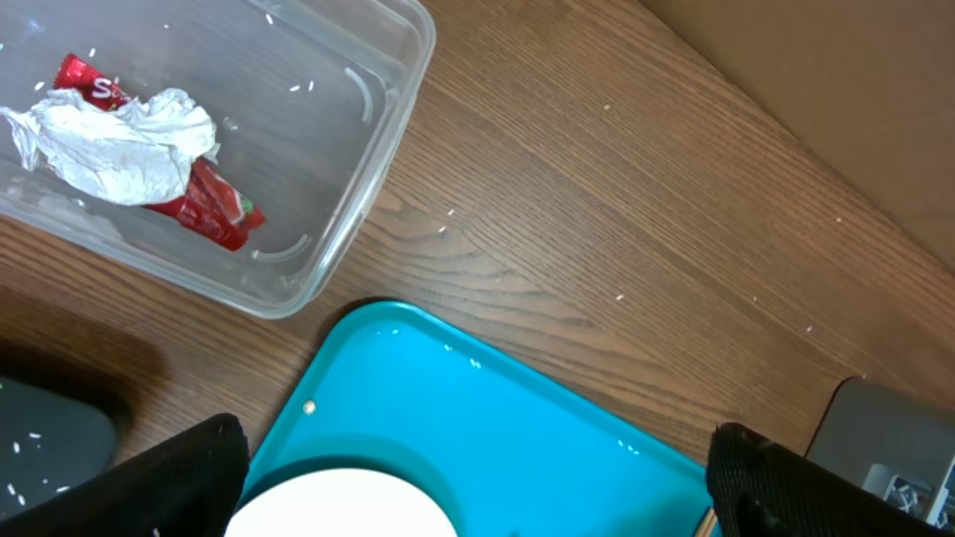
Lateral offset, tool tip to the red wrapper at [214, 211], in centimetres? Tell me briefly. 16 centimetres to the left, approximately.
Advance the TCP 9.8 centimetres along its approach direction: would it remain short of the red wrapper at [214, 211]? Reply YES or NO. YES
